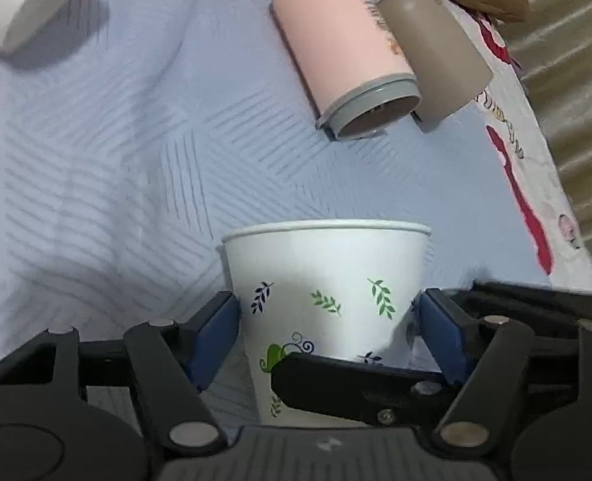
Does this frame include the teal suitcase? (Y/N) N
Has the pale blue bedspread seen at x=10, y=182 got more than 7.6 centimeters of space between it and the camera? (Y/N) Y
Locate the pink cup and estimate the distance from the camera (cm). x=338, y=39, 24.7 centimeters
